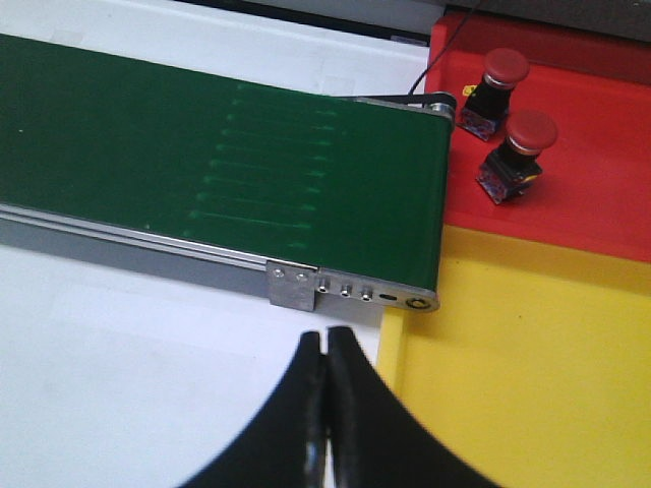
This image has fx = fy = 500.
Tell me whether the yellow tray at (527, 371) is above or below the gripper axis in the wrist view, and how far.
15 cm down
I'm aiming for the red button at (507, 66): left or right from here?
right
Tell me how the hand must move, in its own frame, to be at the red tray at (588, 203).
23 cm right; 6 cm down; 32 cm forward
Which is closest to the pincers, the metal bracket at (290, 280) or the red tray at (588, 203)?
the metal bracket
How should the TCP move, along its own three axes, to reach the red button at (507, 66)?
15 cm right; 5 cm up; 34 cm forward
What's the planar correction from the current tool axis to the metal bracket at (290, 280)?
3 cm left; 8 cm down
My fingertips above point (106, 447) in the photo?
yes
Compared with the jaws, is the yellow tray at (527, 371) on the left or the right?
right
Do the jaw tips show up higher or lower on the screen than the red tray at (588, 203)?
lower
